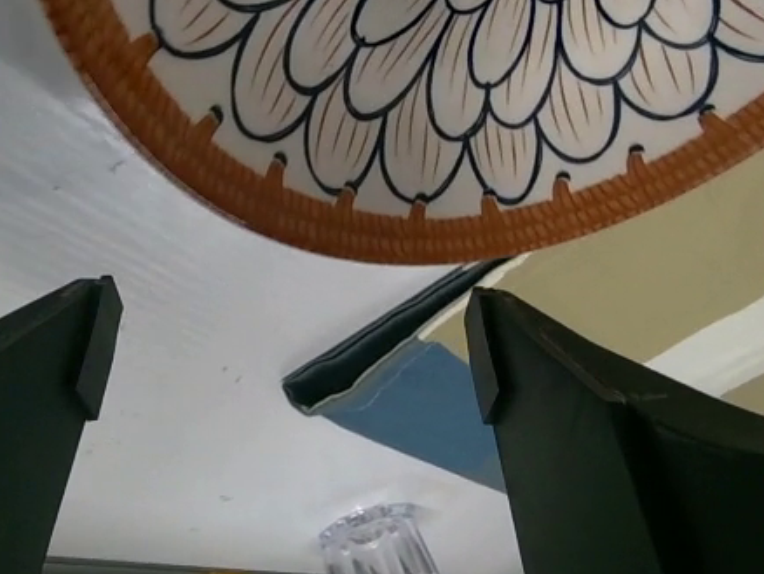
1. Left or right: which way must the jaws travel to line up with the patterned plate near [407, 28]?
It's right for the patterned plate near [407, 28].
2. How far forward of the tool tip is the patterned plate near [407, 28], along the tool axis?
It's 5.2 centimeters.
